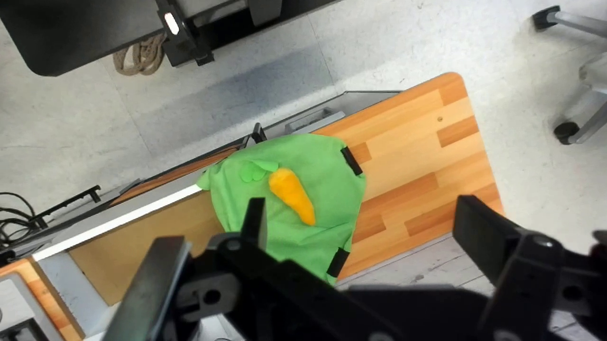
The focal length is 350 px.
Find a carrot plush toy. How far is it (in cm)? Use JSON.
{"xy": [291, 195], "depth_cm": 52.0}
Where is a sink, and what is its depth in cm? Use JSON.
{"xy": [128, 246], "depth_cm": 64.6}
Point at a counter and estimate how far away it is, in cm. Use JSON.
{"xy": [417, 161], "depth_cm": 55.4}
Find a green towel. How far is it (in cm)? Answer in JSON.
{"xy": [327, 163], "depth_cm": 54.1}
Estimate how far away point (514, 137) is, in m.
1.16
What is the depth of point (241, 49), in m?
1.04
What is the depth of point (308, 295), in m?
0.08
